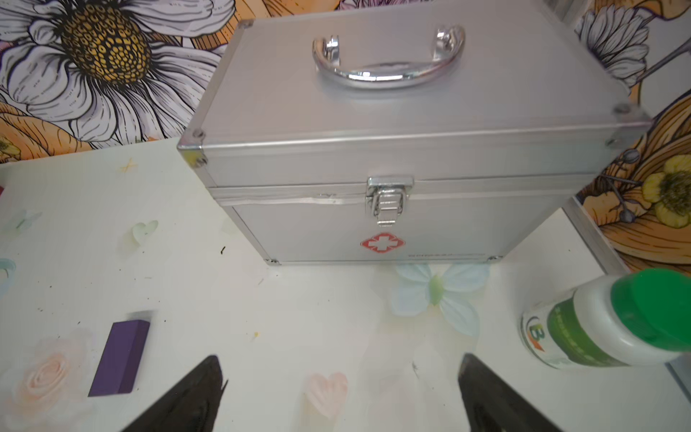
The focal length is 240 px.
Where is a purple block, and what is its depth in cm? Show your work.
Position in the image: (122, 357)
Edges: (102, 353), (138, 365)
Span in the image = sqrt((138 - 102)^2 + (365 - 353)^2) = 38 px
Actual span: about 3.5 cm
Distance from the camera = focal length * actual span / span in the image = 240 * 3.5 / 38 = 22.1 cm
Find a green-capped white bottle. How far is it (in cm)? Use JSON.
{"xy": [612, 329], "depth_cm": 14.2}
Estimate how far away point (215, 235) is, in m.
0.31
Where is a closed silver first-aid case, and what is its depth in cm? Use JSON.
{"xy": [403, 142], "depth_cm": 14.2}
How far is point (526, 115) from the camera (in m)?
0.14
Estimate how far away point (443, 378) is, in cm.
21.3
